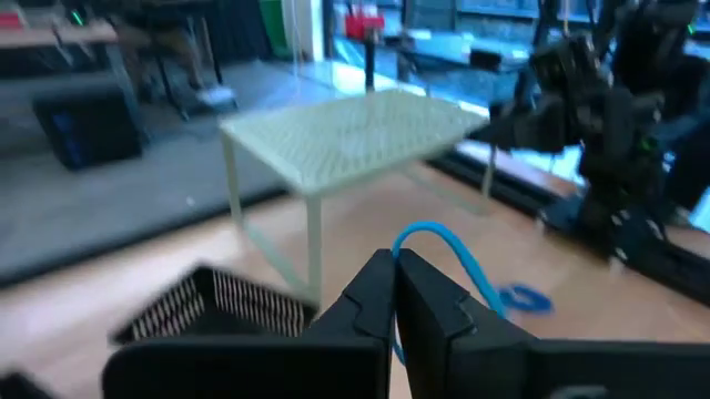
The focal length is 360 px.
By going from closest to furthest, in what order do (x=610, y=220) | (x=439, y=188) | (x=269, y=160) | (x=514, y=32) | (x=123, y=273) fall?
(x=269, y=160) < (x=123, y=273) < (x=610, y=220) < (x=439, y=188) < (x=514, y=32)

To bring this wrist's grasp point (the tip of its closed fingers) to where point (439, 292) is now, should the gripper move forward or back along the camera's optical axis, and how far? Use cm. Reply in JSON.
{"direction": "back", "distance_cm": 3.4}

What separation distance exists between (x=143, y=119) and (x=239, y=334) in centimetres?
347.5

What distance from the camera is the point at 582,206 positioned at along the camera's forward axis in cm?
49.5

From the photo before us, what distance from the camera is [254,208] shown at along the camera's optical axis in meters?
0.576

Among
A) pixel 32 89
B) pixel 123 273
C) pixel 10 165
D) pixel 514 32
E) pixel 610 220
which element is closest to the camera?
pixel 123 273

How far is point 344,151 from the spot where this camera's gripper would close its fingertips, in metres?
0.311

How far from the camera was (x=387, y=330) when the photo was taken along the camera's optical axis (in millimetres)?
60

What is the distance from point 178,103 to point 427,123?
334.1 centimetres

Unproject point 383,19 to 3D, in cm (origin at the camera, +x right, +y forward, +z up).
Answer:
(17.9, 254.6, 130.9)

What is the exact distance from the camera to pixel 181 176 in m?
2.347

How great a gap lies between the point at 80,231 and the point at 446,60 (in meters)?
2.140

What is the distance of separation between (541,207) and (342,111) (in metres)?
0.346

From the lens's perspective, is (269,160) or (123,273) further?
(123,273)

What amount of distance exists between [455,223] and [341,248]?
7.30 inches

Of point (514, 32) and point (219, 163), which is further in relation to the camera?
point (514, 32)

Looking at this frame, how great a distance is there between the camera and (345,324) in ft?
0.203

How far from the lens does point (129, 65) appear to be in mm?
3088

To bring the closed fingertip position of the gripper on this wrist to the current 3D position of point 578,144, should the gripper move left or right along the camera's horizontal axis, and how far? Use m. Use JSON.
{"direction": "right", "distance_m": 0.217}

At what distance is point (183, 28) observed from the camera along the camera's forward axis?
10.608 ft

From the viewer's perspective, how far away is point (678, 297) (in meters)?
0.430

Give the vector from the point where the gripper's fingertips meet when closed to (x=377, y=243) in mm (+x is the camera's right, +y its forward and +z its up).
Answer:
(18, 400, -38)

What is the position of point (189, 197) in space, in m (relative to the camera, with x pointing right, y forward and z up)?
(-1.011, 2.141, 0.031)

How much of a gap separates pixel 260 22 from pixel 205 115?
1.595 meters

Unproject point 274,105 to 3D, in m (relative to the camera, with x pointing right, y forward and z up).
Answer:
(-0.793, 3.406, 0.924)

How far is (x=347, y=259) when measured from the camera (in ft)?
1.570

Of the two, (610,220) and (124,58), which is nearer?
(610,220)
